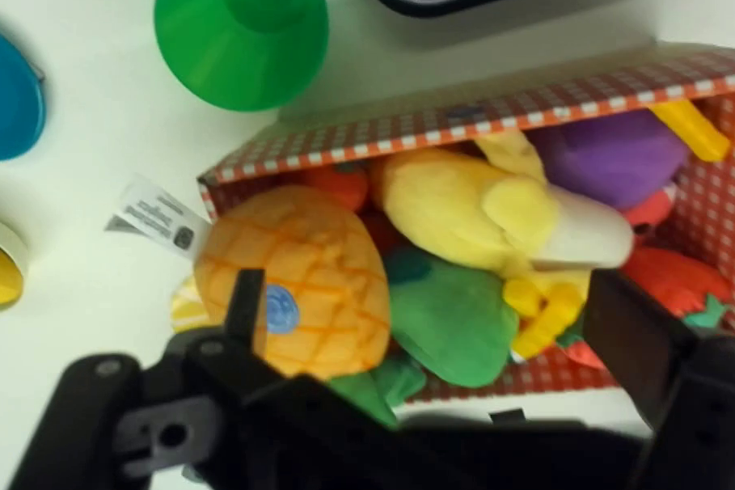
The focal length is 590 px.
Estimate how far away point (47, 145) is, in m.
0.397
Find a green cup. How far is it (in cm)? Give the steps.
Location: (238, 2)
Endpoints: (154, 22), (327, 22)
Span in the image = 327 - 154 = 173 px
Physical span ≈ 9.1 cm
Depth = focal length · physical span / span in the image = 590 · 9.1 / 173 = 31.0 cm
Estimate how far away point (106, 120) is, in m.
0.382
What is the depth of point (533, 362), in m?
0.348
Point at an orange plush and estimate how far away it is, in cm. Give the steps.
Location: (289, 234)
Endpoints: (219, 219), (387, 345)
Span in the image = √((387 - 219)² + (345 - 219)²) = 210 px
Physical span ≈ 9.7 cm
Depth = focal length · physical span / span in the image = 590 · 9.7 / 210 = 27.3 cm
